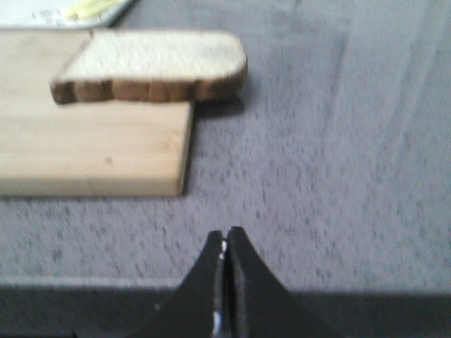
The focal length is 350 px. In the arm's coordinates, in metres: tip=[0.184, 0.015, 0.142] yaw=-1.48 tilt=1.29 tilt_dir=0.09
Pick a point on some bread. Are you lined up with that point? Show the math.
Bread: at (153, 66)
Going straight down, the gripper lands at: (234, 321)
Gap right in the image ≈ -0.055 m
Gap up in the image ≈ 0.179 m
Image right, in the arm's axes = (cos(yaw), sin(yaw)) = (cos(-1.48), sin(-1.48)) = (0.091, -0.996)
Image up, in the arm's axes = (-sin(yaw), cos(yaw)) = (0.996, 0.091)
Move = gap right · image right + gap up · image up = -0.055 · (0.091, -0.996) + 0.179 · (0.996, 0.091) = (0.173, 0.071) m
Goal = tip + move = (0.184, 0.015) + (0.173, 0.071) = (0.357, 0.086) m
Length of the move = √(0.173² + 0.071²) = 0.187 m
Lined up (within 0.02 m)? 0.187 ≥ 0.02, so no
